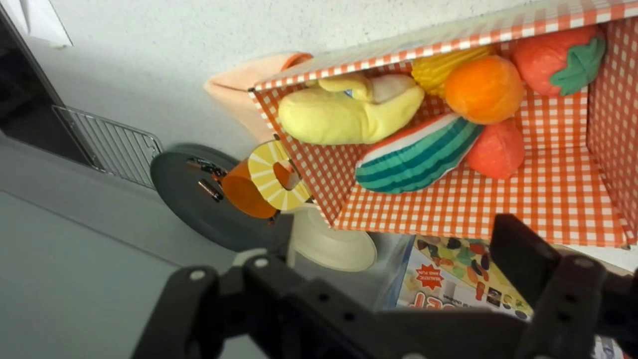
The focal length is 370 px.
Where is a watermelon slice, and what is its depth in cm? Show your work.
Location: (419, 154)
Edge pixels: (408, 130), (434, 182)
Span in the image = √((434 − 408)² + (182 − 130)²) = 58 px
Real span ≈ 5.0 cm
Depth = focal length × real span ÷ span in the image = 370 × 5.0 ÷ 58 = 31.9 cm
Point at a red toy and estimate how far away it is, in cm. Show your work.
Location: (497, 150)
Edge pixels: (484, 175), (515, 125)
Span in the image = √((515 − 484)² + (175 − 125)²) = 59 px
Real span ≈ 5.0 cm
Depth = focal length × real span ÷ span in the image = 370 × 5.0 ÷ 59 = 31.4 cm
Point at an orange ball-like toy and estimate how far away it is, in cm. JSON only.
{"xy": [483, 89], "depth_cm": 25.7}
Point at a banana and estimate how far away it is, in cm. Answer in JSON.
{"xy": [344, 111], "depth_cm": 29.9}
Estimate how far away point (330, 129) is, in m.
0.30
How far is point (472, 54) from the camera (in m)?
0.27
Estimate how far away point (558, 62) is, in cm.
24.1
